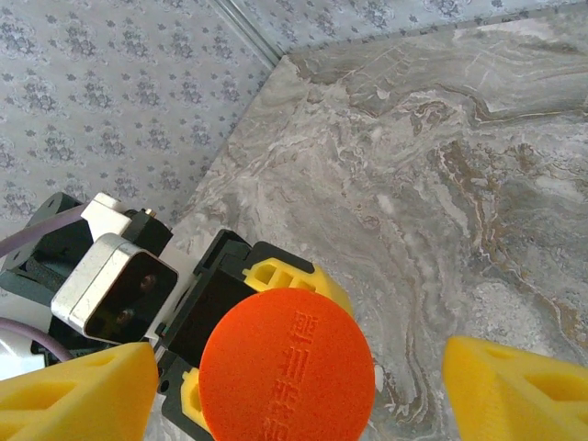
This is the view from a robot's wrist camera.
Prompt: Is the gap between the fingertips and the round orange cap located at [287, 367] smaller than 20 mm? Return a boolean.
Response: True

